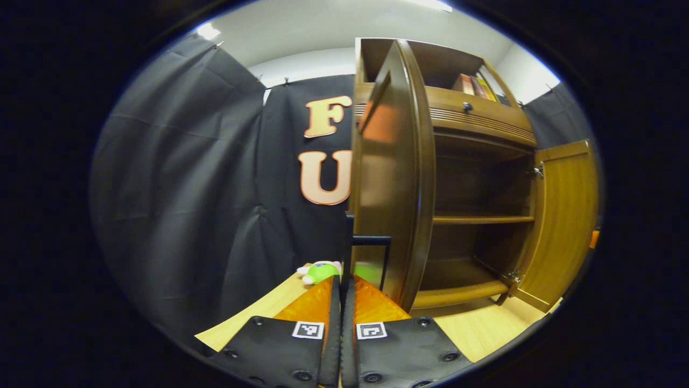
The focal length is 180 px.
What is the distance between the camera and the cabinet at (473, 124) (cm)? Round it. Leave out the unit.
31
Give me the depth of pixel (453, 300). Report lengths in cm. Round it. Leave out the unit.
33
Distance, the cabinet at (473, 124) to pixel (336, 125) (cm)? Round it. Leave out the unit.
71
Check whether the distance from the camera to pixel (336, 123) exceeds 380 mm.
yes
